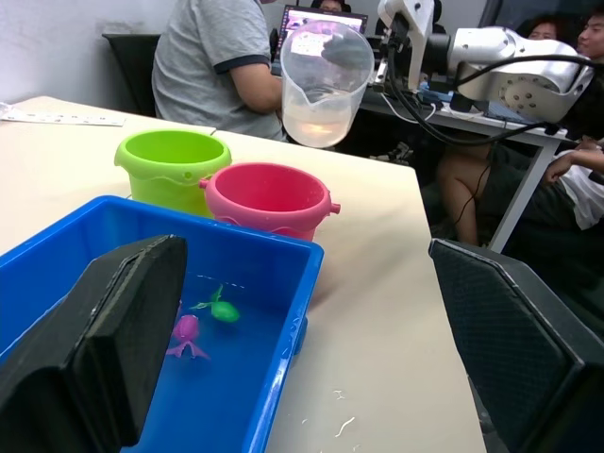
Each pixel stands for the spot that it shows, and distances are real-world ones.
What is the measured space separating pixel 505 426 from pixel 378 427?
0.658ft

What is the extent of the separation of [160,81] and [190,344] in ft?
2.680

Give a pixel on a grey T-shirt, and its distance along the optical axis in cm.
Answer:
(213,52), 83.5 cm

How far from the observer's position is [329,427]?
0.237 m

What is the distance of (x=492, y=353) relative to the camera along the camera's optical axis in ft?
0.229

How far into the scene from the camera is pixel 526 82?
1.067 feet

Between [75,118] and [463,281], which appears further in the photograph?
[75,118]

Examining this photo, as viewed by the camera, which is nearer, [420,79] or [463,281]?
[463,281]

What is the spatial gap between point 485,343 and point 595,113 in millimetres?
351

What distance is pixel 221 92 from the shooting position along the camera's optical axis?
89.3 cm

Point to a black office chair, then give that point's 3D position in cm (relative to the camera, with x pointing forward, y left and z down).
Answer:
(132, 61), at (89.5, 40.6, -40.0)

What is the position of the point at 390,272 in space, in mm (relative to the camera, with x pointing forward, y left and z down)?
(391, -94, 48)

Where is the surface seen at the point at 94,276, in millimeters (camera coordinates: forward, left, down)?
(66, 37, 9)

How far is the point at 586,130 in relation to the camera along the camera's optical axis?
0.332 metres

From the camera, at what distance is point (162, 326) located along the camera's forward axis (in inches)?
3.05

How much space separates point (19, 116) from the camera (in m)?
0.633

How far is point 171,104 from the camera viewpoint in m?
0.902

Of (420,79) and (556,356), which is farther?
(420,79)

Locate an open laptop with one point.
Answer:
(315, 16)

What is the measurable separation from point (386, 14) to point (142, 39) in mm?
817
